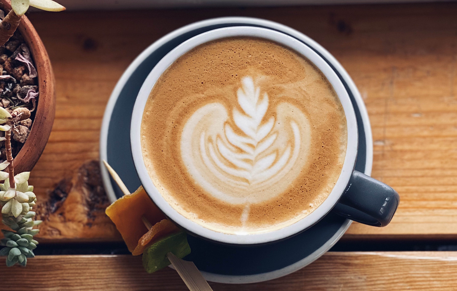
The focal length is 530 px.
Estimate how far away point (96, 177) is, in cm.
31.7
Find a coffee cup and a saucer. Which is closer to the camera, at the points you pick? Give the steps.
Coffee cup: at (344, 187), depth ≈ 26.3 cm
Saucer: at (204, 249), depth ≈ 29.2 cm
Depths: 26.3 < 29.2
Closer: coffee cup
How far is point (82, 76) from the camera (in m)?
0.326
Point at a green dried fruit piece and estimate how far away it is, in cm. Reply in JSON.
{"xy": [161, 250], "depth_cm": 27.7}
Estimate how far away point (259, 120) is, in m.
0.274
